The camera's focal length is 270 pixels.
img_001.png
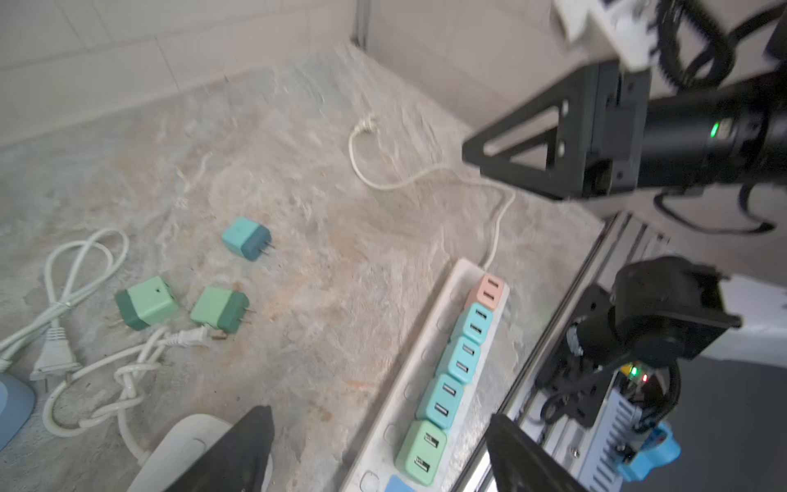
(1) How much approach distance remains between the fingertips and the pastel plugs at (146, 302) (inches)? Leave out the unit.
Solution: 7.5
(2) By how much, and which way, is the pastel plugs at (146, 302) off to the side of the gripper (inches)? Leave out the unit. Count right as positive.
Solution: -9.9
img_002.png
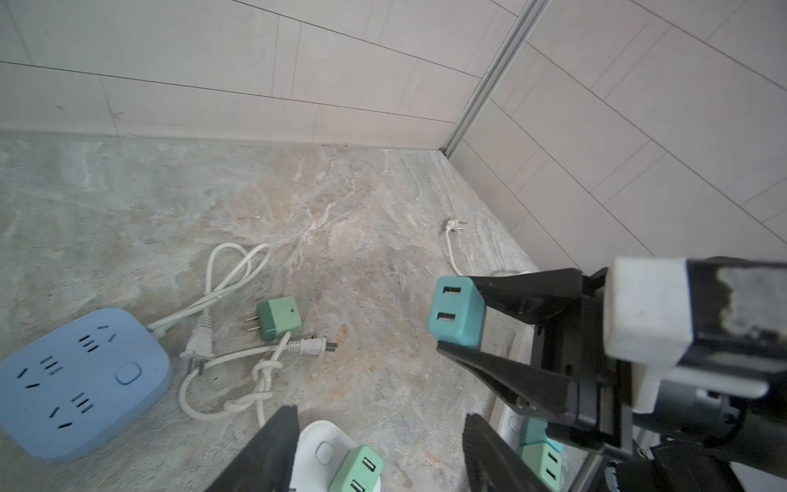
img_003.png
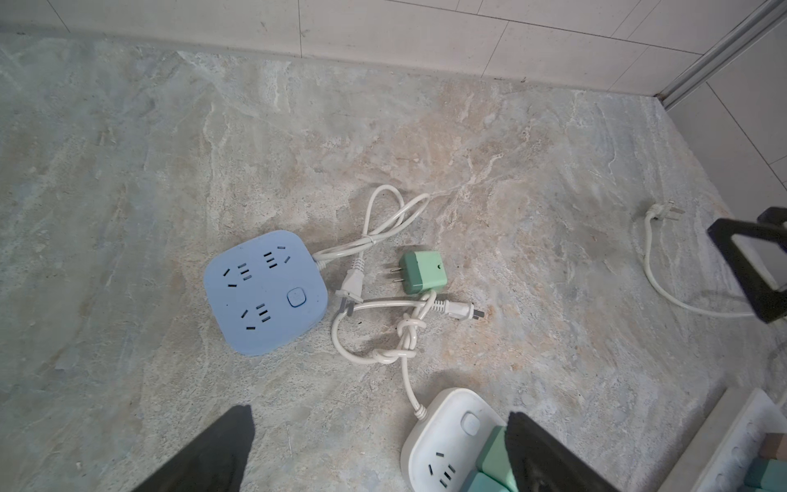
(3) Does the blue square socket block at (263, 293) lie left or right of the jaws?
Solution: left
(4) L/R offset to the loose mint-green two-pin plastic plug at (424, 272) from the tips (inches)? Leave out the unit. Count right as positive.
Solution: 2.0
